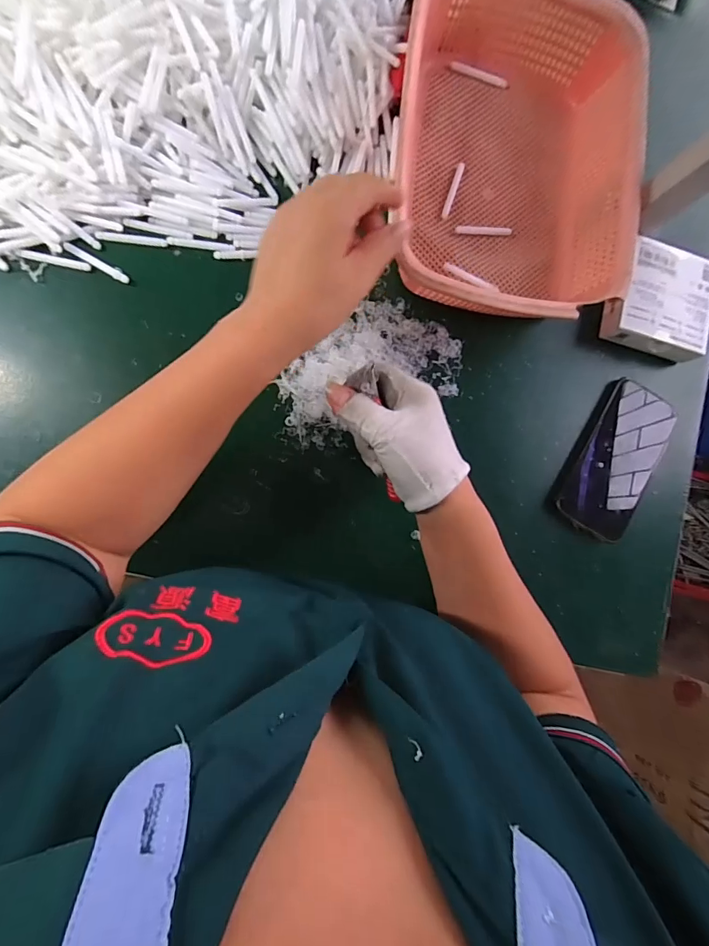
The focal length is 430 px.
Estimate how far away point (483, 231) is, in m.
0.43
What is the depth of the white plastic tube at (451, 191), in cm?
42.6
